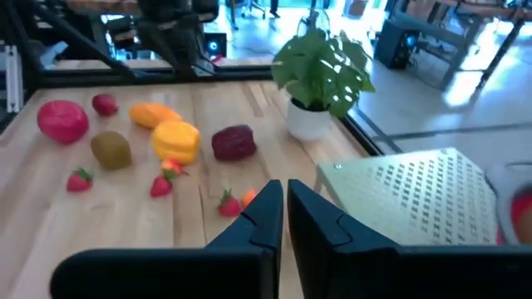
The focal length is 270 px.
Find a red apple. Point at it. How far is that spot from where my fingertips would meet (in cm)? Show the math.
Where the fingertips would meet: pixel (291, 194), depth ≈ 10.9 cm
Red apple: pixel (61, 115), depth ≈ 48.9 cm
Ahead = object depth - fingertip depth = 48.9 - 10.9 = 38.0 cm
Right of the fingertips ≈ -38.0 cm
Down from the fingertips ≈ -7.7 cm
Distance = √(ahead² + right² + down²) = √(38.0² + (-38.0)² + (-7.7)²) = 54.3 cm
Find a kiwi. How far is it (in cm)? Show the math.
Position in the image: (110, 144)
Opposite edges: (105, 131), (117, 169)
Size in the image = √((117 - 105)² + (169 - 131)²) = 40 px
Real size ≈ 7.1 cm
Distance = focal length · real size / size in the image = 270 · 7.1 / 40 = 47.9 cm
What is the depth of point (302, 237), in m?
0.082
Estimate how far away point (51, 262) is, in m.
0.341
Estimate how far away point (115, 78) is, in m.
0.718
